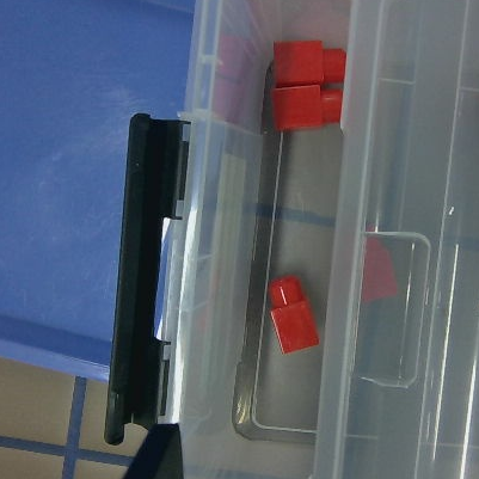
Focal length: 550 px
If the goal is to move the gripper away from the small bright red plastic block at (294,324), is the correct sideways direction left or right?
Answer:
Right.
To place the small bright red plastic block at (294,324) at the shallow rectangular blue plastic tray at (50,41), would a person move it down or up in the picture?
Answer:
Up.
Please say whether the shallow rectangular blue plastic tray at (50,41) appears left or right of the small bright red plastic block at (294,324) in the photo.
Answer:
Left.
